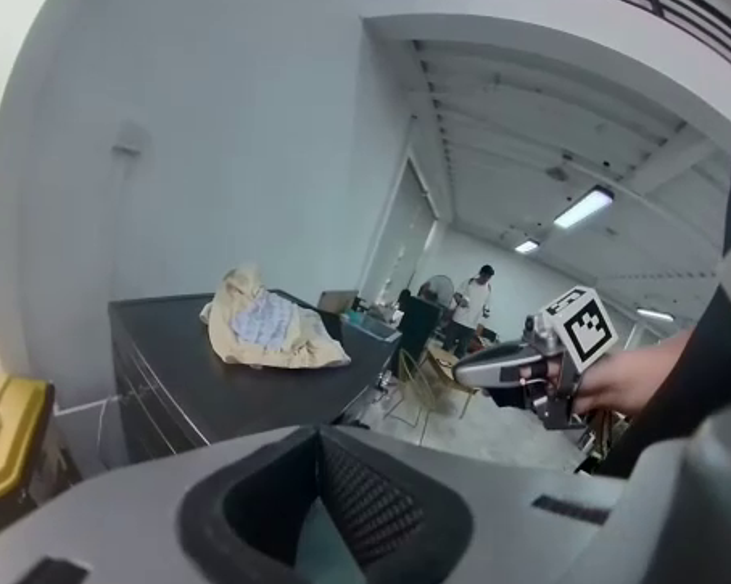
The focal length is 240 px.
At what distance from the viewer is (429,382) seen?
3152mm

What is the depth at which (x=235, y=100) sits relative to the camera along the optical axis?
653 mm

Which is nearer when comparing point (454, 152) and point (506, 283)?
point (454, 152)

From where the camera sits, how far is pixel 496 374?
0.870 feet

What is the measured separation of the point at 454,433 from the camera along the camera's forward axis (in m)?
2.345

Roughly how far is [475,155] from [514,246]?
8.589 ft

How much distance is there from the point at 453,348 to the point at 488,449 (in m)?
1.572

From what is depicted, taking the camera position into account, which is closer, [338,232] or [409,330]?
[338,232]

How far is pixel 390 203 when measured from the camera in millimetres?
2263

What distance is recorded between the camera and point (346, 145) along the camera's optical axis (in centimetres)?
134.1

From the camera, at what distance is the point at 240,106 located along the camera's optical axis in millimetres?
679

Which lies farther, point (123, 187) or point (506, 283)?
point (506, 283)

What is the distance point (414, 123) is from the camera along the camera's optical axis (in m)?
2.083

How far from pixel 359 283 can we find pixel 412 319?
1.054 metres

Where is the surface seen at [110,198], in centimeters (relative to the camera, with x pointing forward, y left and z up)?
(42.1, 67.8, 28.1)

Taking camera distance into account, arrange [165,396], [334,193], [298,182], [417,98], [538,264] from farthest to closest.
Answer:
[538,264], [417,98], [334,193], [298,182], [165,396]

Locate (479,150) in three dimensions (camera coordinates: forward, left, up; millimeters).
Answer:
(2625, -1372, 1646)

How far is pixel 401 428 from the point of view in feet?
6.941

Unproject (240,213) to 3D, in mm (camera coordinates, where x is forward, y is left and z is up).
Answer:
(871, 489, 329)

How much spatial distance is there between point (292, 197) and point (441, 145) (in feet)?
8.424

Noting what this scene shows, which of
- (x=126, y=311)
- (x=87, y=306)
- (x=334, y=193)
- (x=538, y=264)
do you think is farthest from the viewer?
(x=538, y=264)

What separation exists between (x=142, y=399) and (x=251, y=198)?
0.844 metres

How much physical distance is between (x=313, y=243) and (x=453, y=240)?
453.4 cm
